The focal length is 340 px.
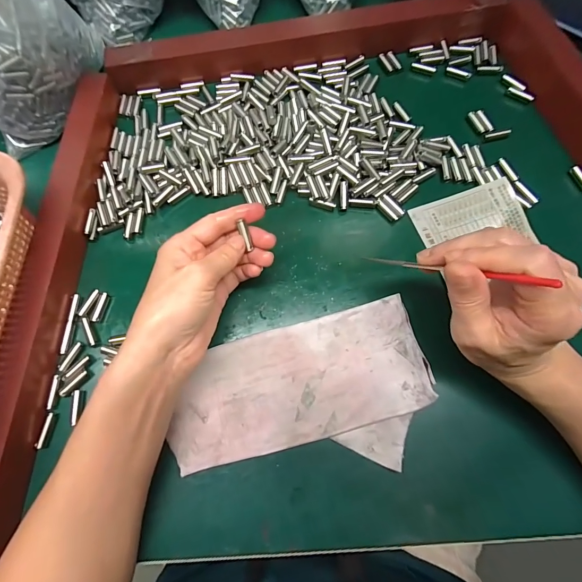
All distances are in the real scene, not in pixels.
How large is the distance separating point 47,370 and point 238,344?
15.3cm

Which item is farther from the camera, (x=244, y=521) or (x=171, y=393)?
(x=244, y=521)

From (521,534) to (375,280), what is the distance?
0.190 m

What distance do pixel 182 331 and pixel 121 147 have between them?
22.3 cm

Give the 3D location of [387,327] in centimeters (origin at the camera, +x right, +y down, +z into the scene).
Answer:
(7.5, 2.8, 28.4)

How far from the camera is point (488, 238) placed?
193mm

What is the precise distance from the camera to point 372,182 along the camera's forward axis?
309 mm

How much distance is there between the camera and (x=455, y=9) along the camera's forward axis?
330mm

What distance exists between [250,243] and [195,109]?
18.4 centimetres

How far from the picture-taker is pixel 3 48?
0.765 ft

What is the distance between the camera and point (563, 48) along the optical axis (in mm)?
316

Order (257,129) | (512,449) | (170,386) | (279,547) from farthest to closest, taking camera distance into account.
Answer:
(257,129) → (512,449) → (279,547) → (170,386)

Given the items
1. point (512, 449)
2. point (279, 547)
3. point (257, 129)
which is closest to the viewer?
point (279, 547)

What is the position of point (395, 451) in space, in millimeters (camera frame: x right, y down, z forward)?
(72, 112, 261)

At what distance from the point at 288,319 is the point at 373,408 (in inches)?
3.53

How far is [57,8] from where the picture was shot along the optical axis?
25.3 cm

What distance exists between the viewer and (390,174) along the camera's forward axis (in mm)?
312

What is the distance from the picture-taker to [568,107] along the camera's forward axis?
1.057 ft

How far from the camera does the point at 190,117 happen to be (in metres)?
0.326

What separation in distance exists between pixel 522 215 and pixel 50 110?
436 millimetres

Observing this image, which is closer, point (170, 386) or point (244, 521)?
point (170, 386)

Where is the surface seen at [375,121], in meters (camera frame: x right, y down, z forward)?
(0.079, -0.164, 0.326)

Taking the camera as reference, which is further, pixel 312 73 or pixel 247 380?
pixel 312 73
